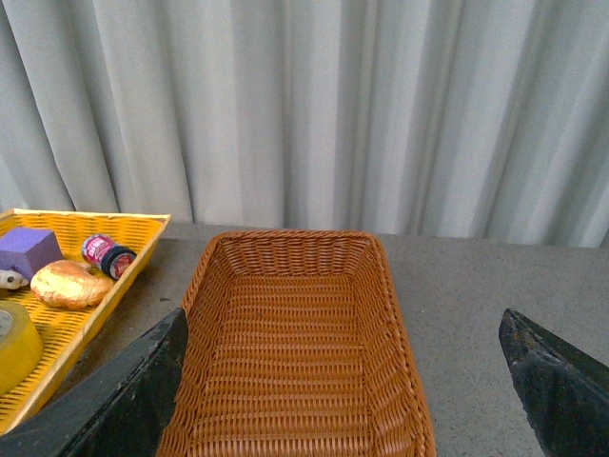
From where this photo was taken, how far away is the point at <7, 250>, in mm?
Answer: Looks like 506 millimetres.
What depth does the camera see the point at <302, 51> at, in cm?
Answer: The point at <302, 51> sits about 57.3 centimetres away.
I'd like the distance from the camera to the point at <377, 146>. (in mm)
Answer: Approximately 647 millimetres.
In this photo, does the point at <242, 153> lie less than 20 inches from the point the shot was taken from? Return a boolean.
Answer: False
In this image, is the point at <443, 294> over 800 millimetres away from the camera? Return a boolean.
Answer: False
